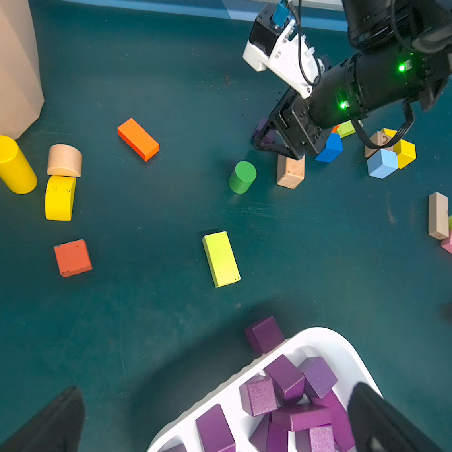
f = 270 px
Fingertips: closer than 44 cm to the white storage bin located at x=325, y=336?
Yes
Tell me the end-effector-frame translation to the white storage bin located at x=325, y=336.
Right by 11.3 cm, down by 12.0 cm, forward by 14.1 cm
